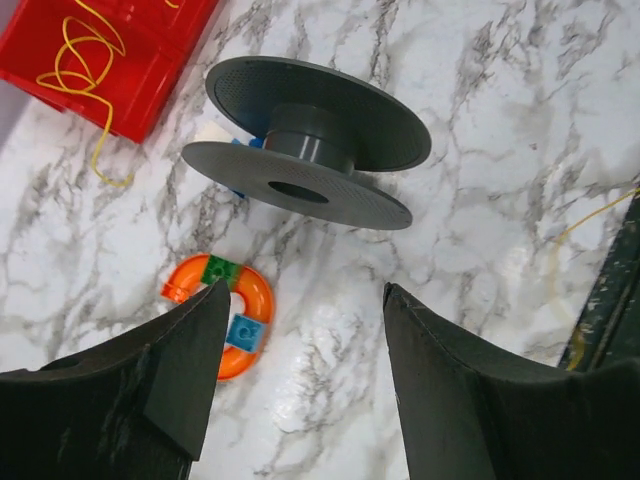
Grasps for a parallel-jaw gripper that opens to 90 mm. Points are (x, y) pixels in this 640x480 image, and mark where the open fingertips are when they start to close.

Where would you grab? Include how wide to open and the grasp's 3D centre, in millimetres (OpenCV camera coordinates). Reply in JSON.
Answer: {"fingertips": [[281, 203], [288, 136]], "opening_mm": 48, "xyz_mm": [-26, -53, 275]}

